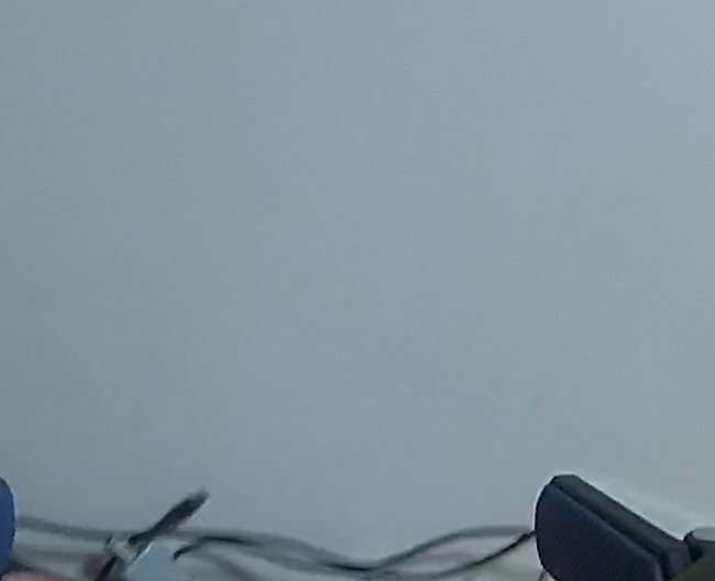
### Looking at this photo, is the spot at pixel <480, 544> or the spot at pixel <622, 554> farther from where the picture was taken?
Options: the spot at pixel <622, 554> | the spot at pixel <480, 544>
the spot at pixel <480, 544>

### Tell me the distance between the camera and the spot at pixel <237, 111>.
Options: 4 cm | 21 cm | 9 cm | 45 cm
45 cm

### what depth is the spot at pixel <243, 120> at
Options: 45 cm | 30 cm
45 cm

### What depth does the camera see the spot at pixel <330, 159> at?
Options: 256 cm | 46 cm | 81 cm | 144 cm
46 cm

